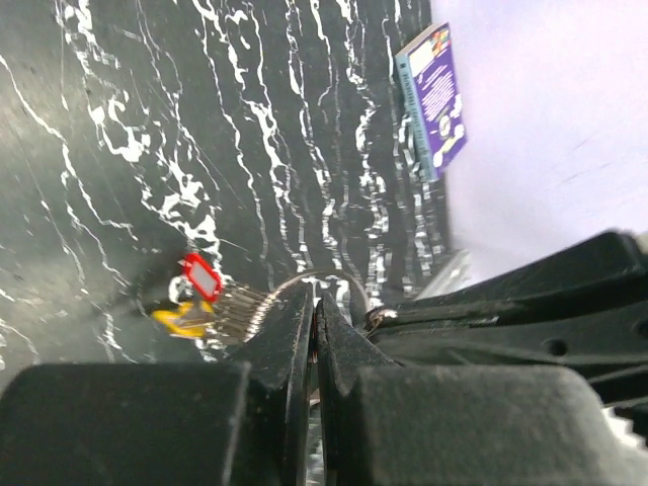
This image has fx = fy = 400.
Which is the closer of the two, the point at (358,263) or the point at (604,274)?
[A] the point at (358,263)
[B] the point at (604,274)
[B] the point at (604,274)
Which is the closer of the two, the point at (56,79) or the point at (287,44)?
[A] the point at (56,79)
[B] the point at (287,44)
[A] the point at (56,79)
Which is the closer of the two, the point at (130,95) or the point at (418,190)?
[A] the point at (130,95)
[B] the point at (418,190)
[A] the point at (130,95)
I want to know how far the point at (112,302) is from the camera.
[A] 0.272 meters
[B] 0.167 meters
[A] 0.272 meters
